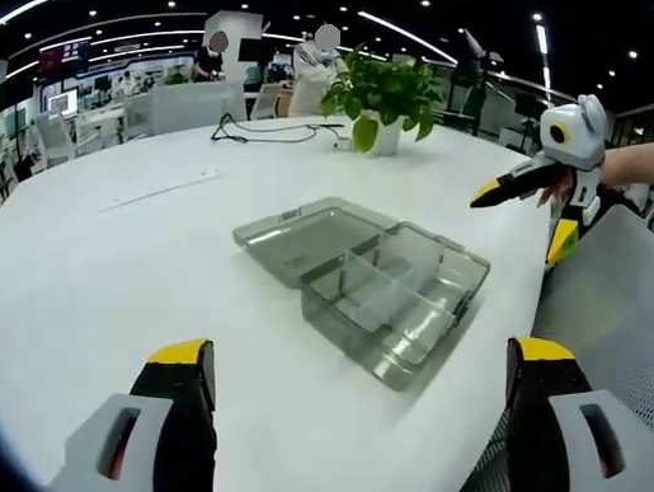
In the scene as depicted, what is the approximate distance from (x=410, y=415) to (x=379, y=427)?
2.6 centimetres

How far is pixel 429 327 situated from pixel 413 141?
36.25 inches

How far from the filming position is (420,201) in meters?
0.476

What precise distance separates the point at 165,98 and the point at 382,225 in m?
1.063

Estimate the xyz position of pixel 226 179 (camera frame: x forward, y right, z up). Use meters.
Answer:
(0.484, -0.197, 0.124)

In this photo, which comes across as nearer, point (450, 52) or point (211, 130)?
point (211, 130)

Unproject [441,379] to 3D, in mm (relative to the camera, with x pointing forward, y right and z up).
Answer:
(185, 89, -112)

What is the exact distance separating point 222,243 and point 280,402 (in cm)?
21.1

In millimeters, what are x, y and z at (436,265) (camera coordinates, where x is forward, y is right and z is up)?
(289, 124, -23)

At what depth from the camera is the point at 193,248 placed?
30.3 cm

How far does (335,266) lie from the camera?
0.244 metres

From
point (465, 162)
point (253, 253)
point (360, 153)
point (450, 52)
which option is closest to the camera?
point (253, 253)

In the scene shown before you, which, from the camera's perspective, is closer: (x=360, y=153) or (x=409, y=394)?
(x=409, y=394)

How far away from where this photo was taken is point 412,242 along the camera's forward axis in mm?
300

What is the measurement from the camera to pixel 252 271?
11.10 inches

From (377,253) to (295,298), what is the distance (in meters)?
0.100

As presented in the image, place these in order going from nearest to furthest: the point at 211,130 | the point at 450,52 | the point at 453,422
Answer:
the point at 453,422 < the point at 211,130 < the point at 450,52

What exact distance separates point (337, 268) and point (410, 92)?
0.569 metres

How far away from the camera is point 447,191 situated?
1.775 ft

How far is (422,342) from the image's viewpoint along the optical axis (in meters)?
0.217

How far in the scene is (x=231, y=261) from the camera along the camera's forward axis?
29.2cm

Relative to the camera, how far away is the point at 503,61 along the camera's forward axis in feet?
10.590

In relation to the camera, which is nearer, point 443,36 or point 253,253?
point 253,253
